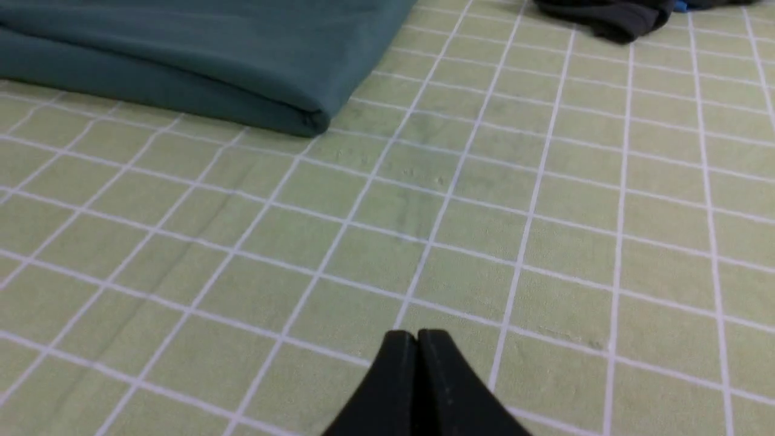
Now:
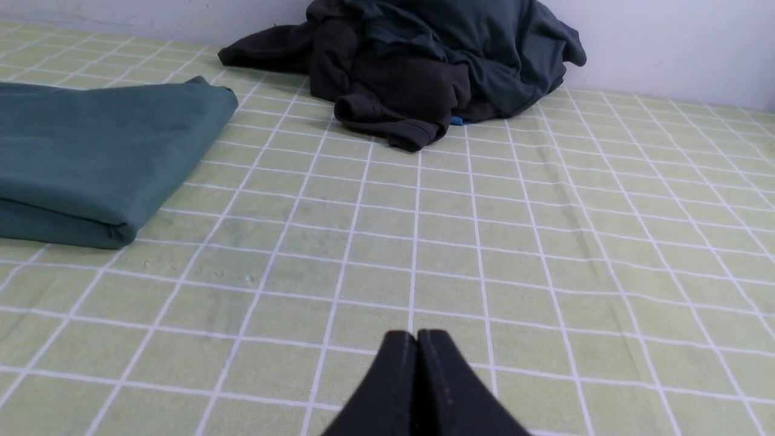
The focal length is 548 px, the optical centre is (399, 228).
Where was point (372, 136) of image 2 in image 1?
[573, 23]
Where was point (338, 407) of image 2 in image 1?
[533, 334]
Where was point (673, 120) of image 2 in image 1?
out of view
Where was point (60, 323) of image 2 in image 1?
[262, 208]
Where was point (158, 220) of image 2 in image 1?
[348, 110]
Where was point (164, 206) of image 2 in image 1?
[354, 95]
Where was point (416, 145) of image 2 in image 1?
[629, 35]
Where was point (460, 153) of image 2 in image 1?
[682, 47]
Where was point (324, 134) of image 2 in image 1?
[517, 20]
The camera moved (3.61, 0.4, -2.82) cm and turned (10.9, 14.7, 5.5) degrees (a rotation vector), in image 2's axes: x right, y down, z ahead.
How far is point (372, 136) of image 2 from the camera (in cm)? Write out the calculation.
Same point in image 1: (573, 23)
Lens distortion: small
Corrected for the turn = (573, 23) rotated by (-10.9, -14.7, -5.5) degrees = (408, 134)
Disparity in x = 408 − 372 = 36 px
Pixels from centre = 408 − 399 = 9 px
Depth = (focal length × move right − pixels from centre × move ahead) / disparity = (548 × 3.61 − 9 × (-2.82)) / 36 = (1978.28 − (-25.38)) / 36 = 2003.66 / 36 = 55.7 cm
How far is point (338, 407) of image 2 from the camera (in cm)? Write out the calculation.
Same point in image 1: (533, 334)
Lens distortion: small
Corrected for the turn = (533, 334) rotated by (-10.9, -14.7, -5.5) degrees = (408, 436)
Disparity in x = 408 − 338 = 70 px
Pixels from centre = 408 − 399 = 9 px
Depth = (focal length × move right − pixels from centre × move ahead) / disparity = (548 × 3.61 − 9 × (-2.82)) / 70 = (1978.28 − (-25.38)) / 70 = 2003.66 / 70 = 28.6 cm
